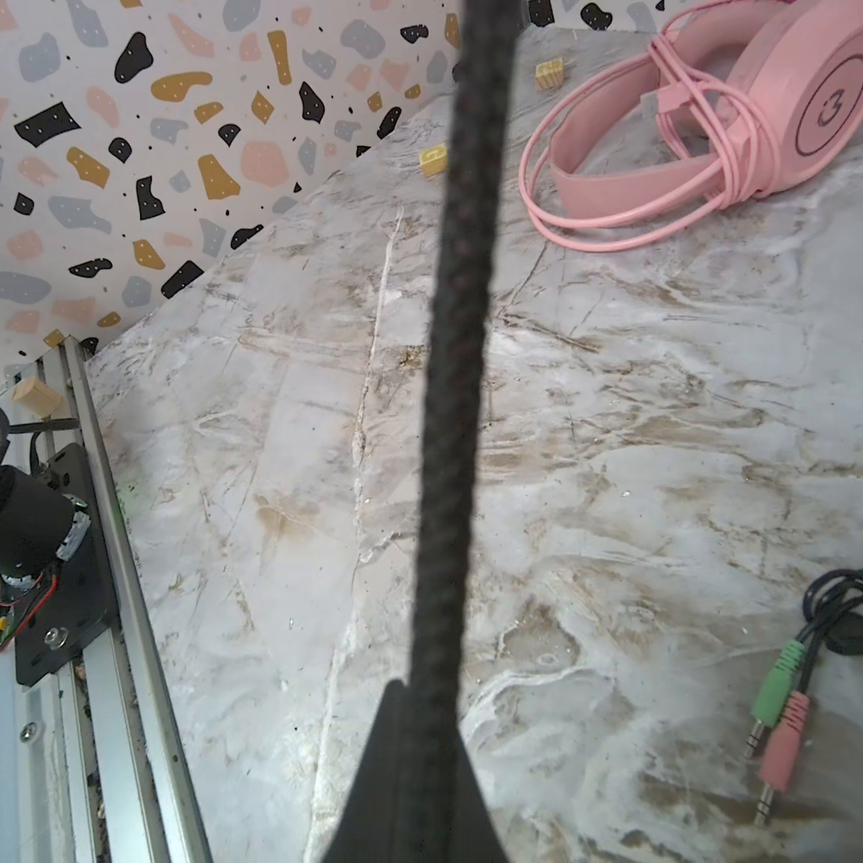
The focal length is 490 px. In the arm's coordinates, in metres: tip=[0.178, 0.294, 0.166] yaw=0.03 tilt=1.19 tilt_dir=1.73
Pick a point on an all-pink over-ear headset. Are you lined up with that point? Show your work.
All-pink over-ear headset: pixel (796, 94)
Spot straight below the gripper: (526, 788)
Offset right in the picture ≈ 0.218 m
Offset up in the picture ≈ 0.296 m
Picture right, in the arm's axes = (cos(yaw), sin(yaw)) = (cos(0.03), sin(0.03)) = (1.000, 0.030)
Picture up, in the arm's axes = (-sin(yaw), cos(yaw)) = (-0.030, 1.000)
Move = offset right × picture right + offset up × picture up = 0.218 × (1.000, 0.030) + 0.296 × (-0.030, 1.000) = (0.209, 0.303) m
New position = tip + move = (0.178, 0.294) + (0.209, 0.303) = (0.387, 0.597) m
Distance to move = √(0.209² + 0.303²) = 0.368 m
Lined up (within 0.02 m)? 0.368 ≥ 0.02, so no
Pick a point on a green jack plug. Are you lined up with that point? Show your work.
Green jack plug: pixel (777, 685)
Spot straight below the gripper: (526, 788)
Offset right in the picture ≈ 0.106 m
Offset up in the picture ≈ 0.026 m
Picture right, in the arm's axes = (cos(yaw), sin(yaw)) = (cos(0.03), sin(0.03)) = (1.000, 0.030)
Picture up, in the arm's axes = (-sin(yaw), cos(yaw)) = (-0.030, 1.000)
Move = offset right × picture right + offset up × picture up = 0.106 × (1.000, 0.030) + 0.026 × (-0.030, 1.000) = (0.105, 0.029) m
New position = tip + move = (0.178, 0.294) + (0.105, 0.029) = (0.283, 0.323) m
Distance to move = √(0.105² + 0.029²) = 0.109 m
Lined up (within 0.02 m)? 0.109 ≥ 0.02, so no
